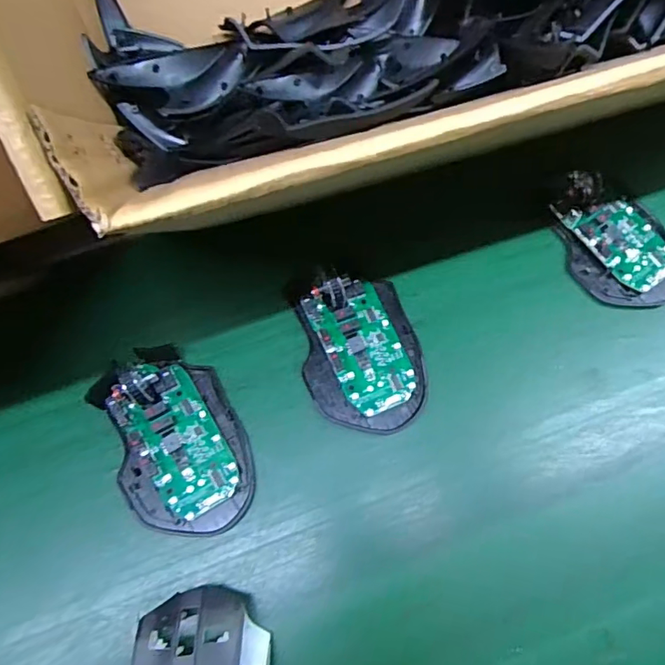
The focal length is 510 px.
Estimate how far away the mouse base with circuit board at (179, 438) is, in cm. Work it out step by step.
Endpoints: (179, 361), (179, 534)
Physical size ≈ 10.0 cm
Apparent size = 534 − 361 = 173 px
Distance = focal length × physical size / apparent size = 510 × 10.0 / 173 = 29.5 cm
